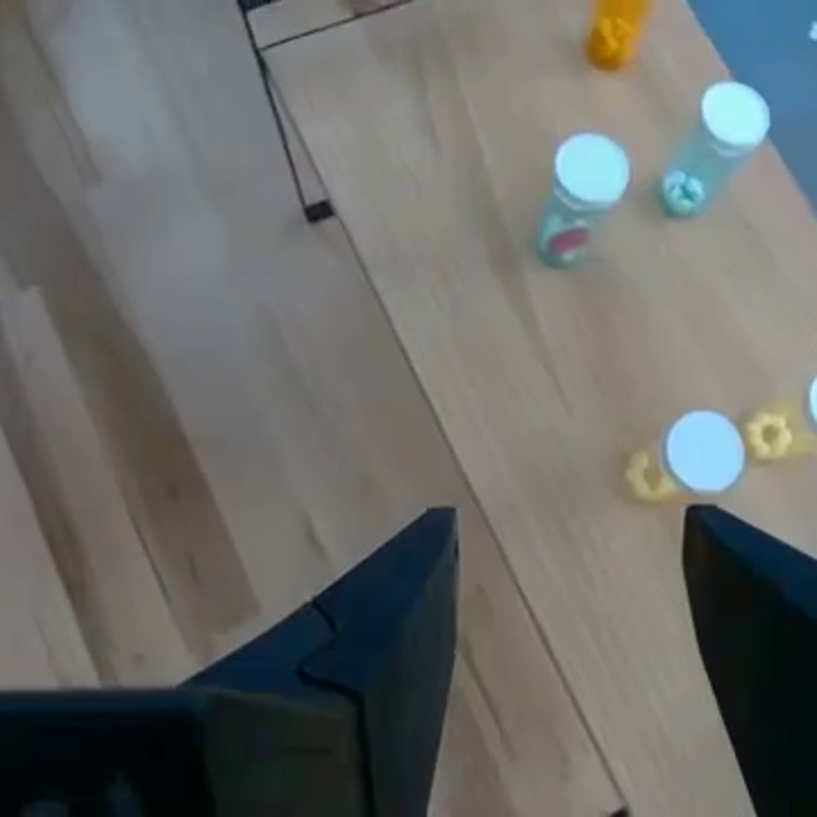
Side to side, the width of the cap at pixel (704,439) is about 26 millimetres.
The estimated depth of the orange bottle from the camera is 323 millimetres.
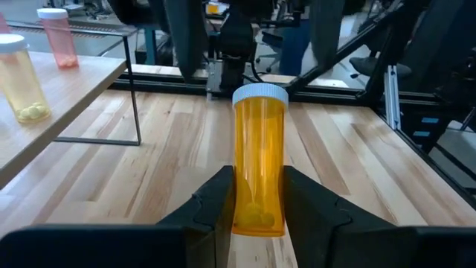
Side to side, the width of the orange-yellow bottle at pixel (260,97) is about 20 millimetres.
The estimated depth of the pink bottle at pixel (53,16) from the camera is 260 millimetres.
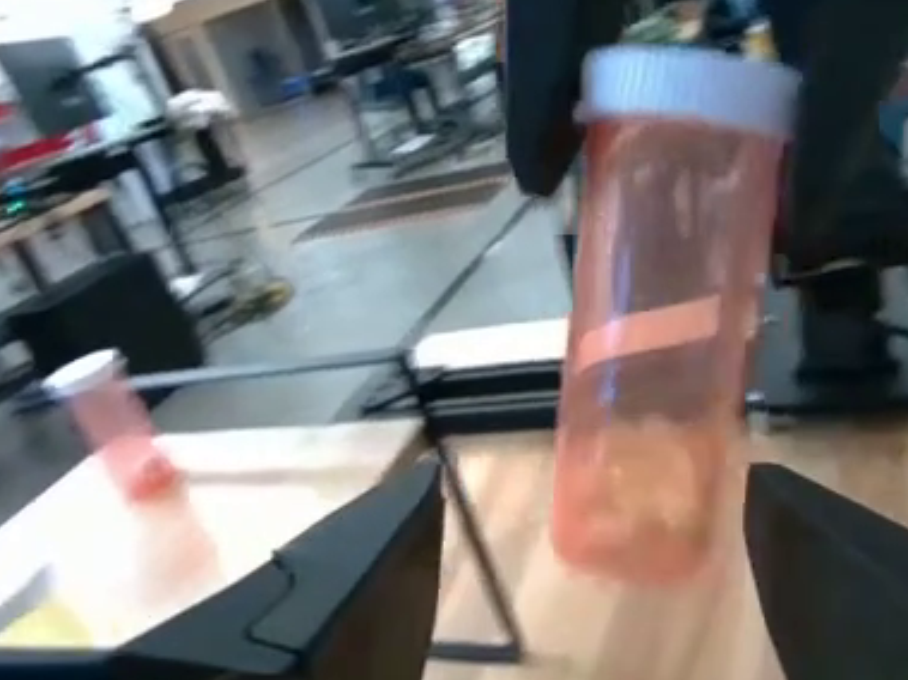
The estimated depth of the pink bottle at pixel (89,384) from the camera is 319 millimetres.
